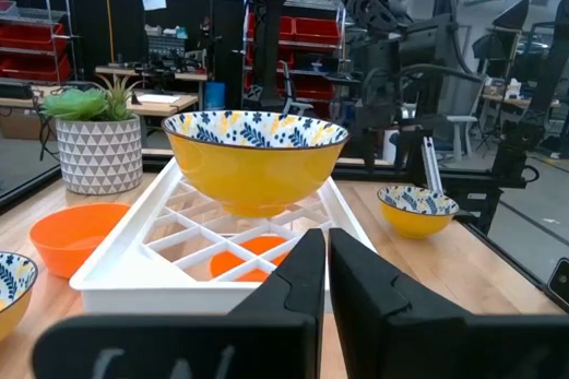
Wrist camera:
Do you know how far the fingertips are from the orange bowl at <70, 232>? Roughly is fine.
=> 43 cm
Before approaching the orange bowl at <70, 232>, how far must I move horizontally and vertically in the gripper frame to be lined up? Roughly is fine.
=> 29 cm left / 14 cm down
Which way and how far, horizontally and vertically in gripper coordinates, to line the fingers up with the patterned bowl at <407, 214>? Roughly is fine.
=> 15 cm right / 16 cm down
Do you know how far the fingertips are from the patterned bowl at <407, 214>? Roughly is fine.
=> 43 cm
